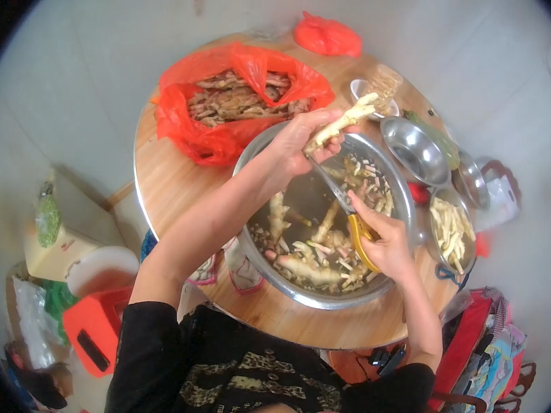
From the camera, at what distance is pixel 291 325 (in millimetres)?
368

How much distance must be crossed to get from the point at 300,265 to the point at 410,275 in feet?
0.599

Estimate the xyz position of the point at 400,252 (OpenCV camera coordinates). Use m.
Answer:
(0.180, 0.066, 0.264)

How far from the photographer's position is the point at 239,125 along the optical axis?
1.337 ft

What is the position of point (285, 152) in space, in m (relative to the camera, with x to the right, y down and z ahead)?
(0.013, -0.073, 0.281)

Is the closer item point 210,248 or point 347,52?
point 210,248

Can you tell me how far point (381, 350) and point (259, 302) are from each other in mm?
670

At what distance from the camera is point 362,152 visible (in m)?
0.450

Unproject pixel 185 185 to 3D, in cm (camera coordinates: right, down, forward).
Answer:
(-19.8, -4.7, 43.6)

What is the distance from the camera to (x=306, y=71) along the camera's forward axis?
0.405 m

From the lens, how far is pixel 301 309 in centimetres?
38.3

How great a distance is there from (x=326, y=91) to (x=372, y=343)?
0.598 metres

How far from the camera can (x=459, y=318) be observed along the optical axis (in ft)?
3.192

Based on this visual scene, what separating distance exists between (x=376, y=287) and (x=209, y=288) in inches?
12.23

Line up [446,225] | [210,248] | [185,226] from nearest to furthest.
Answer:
[185,226]
[210,248]
[446,225]

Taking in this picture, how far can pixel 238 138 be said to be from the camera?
407mm

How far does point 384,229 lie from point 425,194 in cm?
42.2

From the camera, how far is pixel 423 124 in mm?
592

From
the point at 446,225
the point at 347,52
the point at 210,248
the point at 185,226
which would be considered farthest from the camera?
the point at 347,52

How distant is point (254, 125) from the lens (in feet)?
1.358

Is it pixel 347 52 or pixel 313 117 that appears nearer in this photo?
pixel 313 117

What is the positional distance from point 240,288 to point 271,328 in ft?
0.329

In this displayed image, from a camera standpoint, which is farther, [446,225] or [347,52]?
[347,52]
